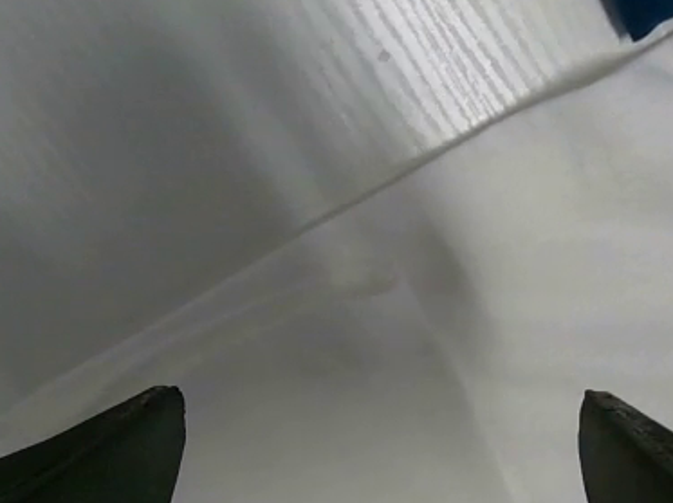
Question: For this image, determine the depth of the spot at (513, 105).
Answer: Approx. 7.3 inches.

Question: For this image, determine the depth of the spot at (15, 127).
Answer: Approx. 7.1 inches.

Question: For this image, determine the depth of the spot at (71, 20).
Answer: Approx. 6.9 inches.

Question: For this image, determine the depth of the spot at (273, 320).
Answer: Approx. 7.8 inches.

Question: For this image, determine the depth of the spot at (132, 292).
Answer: Approx. 7.6 inches.

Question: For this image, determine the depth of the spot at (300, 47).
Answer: Approx. 7.0 inches.

